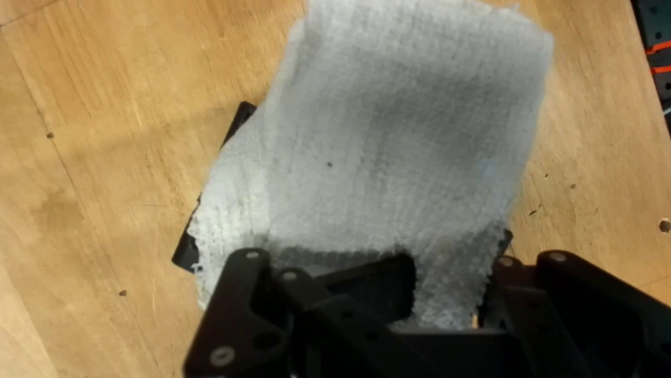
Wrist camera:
> Now find how far the surface at (655, 226) is from the surface at (457, 185).
11.0 inches.
> 2.9 inches: is the surface at (316, 355) farther than that from the camera? Yes or no?
Yes.
> depth from camera for the surface at (81, 236)
12.1 inches.
> Is the surface at (655, 226) located more distant from the camera compared to the surface at (457, 185)? Yes or no?
Yes.
> Say how far the surface at (81, 236) is from the surface at (316, 355).
11.5 inches.
> What's the depth of the surface at (592, 45) in this frame?
11.5 inches.
